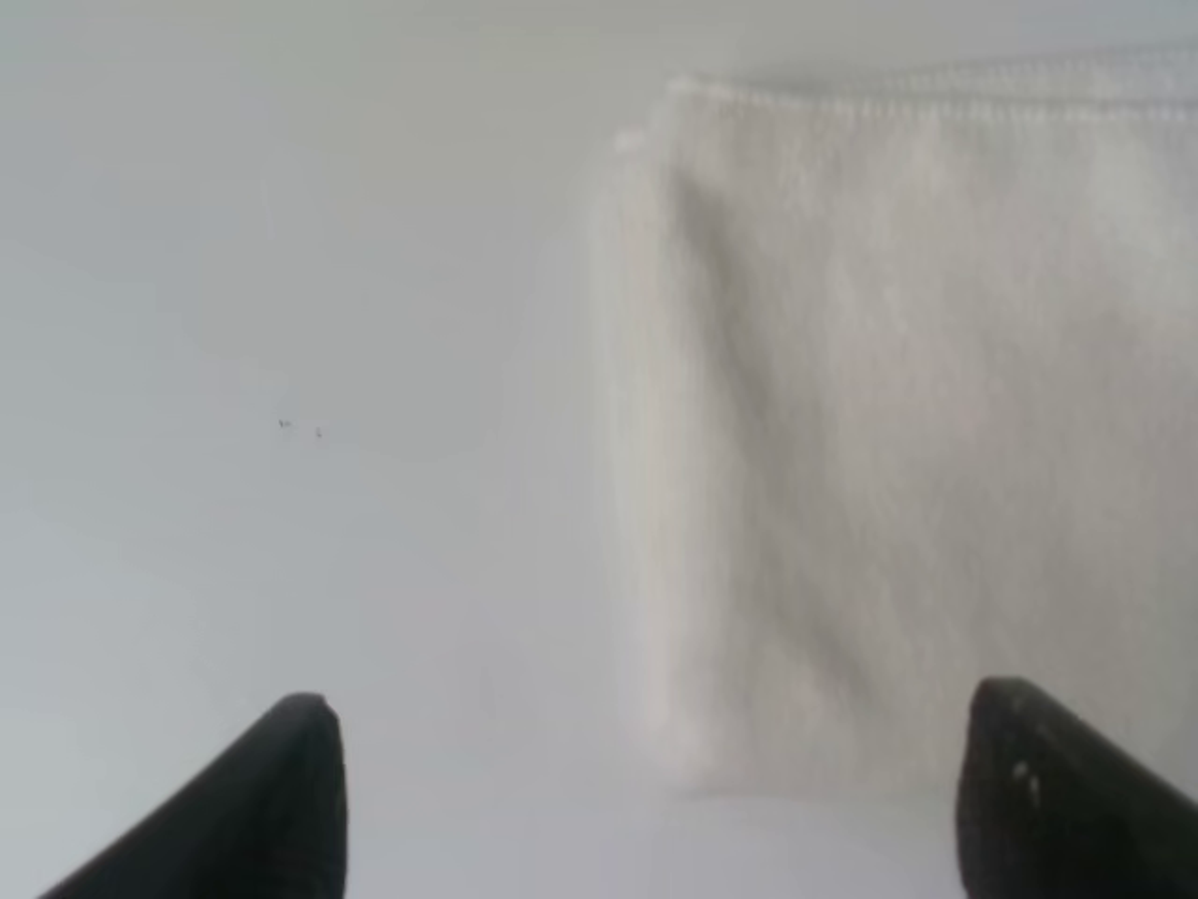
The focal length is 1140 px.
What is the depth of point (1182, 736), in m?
0.270
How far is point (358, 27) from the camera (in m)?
0.336
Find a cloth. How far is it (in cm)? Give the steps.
Pixel: (901, 313)
Endpoints: (890, 79), (940, 787)
Span in the image = √((940 − 890)² + (787 − 79)²) = 710 px
Physical span ≈ 18.6 cm
Distance = focal length × physical span ÷ span in the image = 1140 × 18.6 ÷ 710 = 29.9 cm
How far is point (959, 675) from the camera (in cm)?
27.6
